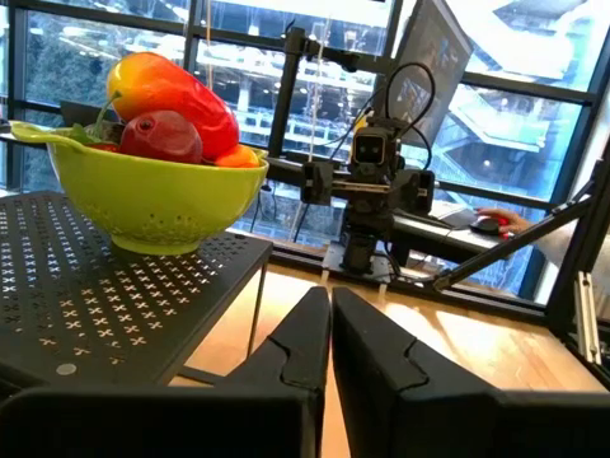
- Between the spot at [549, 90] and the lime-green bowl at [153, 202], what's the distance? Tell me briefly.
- roughly 11.8 ft
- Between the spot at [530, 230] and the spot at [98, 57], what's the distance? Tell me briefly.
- roughly 12.6 ft
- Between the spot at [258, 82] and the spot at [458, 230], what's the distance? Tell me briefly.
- roughly 9.0 ft
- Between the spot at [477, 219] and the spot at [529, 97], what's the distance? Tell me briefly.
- roughly 8.2 ft
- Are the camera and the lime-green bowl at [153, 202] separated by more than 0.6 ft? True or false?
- true
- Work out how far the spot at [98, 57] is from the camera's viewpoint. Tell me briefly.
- About 11.5 ft.
